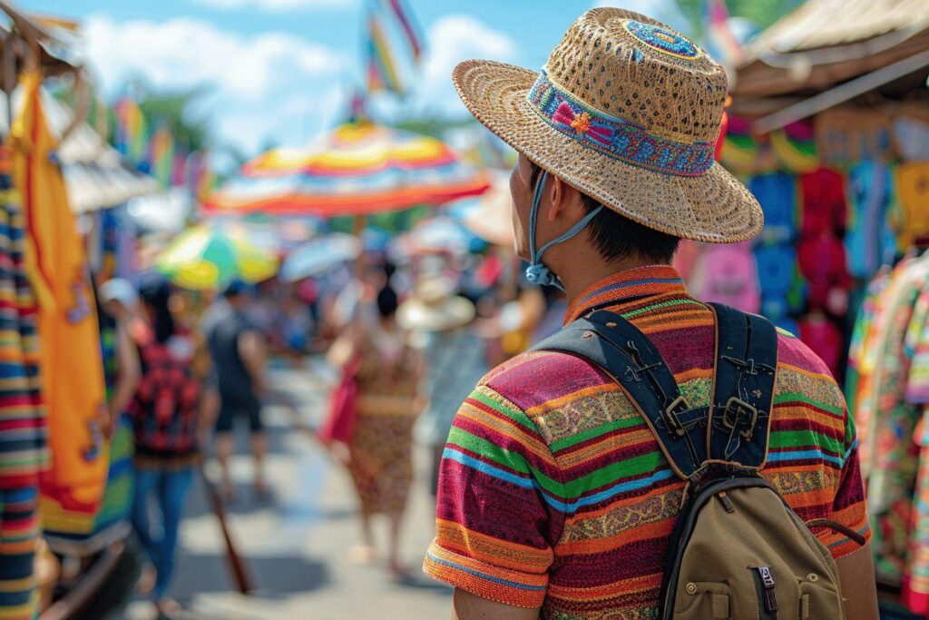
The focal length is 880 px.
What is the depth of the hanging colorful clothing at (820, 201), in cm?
458.2
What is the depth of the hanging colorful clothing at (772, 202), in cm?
459.8
